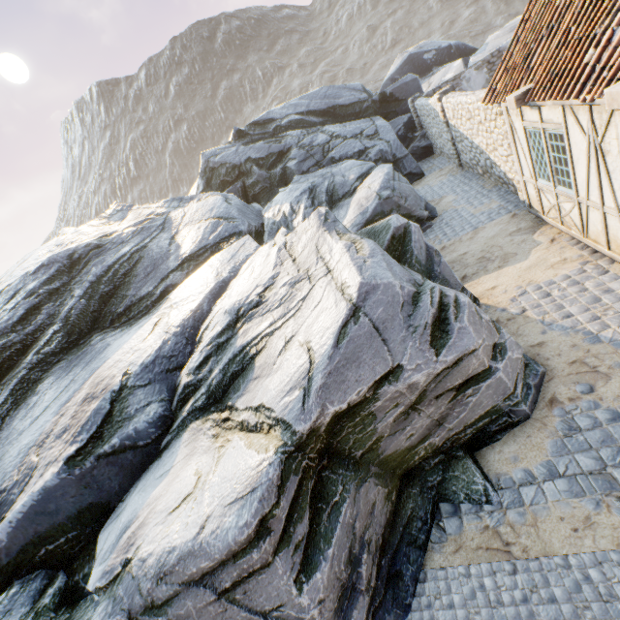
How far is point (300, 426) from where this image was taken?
3.30 m

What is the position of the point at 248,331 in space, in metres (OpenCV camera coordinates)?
(-1.03, 0.36, 5.18)

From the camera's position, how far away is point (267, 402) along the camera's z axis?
394cm

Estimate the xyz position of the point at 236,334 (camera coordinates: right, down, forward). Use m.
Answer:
(-1.28, 0.43, 5.42)

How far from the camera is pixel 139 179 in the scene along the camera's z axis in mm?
79875

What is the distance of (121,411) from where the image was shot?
18.9 feet

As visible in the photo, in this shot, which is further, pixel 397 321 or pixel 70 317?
pixel 70 317

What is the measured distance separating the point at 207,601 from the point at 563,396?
5159 mm

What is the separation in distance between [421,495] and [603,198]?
19.2 feet

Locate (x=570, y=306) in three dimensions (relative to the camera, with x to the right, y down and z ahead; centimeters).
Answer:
(466, -6, 556)

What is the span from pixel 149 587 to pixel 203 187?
2054 centimetres

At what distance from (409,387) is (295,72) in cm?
8525

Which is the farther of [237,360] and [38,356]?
[38,356]

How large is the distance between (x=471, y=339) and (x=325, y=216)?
353 cm

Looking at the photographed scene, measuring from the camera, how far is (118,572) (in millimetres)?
3691

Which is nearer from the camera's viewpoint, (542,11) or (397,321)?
(397,321)

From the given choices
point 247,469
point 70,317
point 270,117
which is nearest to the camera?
point 247,469

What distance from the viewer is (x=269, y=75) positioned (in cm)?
7406

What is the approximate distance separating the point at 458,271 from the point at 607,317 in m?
3.43

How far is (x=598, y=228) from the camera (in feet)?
19.4

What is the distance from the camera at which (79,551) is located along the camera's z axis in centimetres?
542

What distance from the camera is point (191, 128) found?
77.4m

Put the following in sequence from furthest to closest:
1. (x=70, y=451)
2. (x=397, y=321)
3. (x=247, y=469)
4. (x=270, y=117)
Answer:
(x=270, y=117), (x=70, y=451), (x=397, y=321), (x=247, y=469)
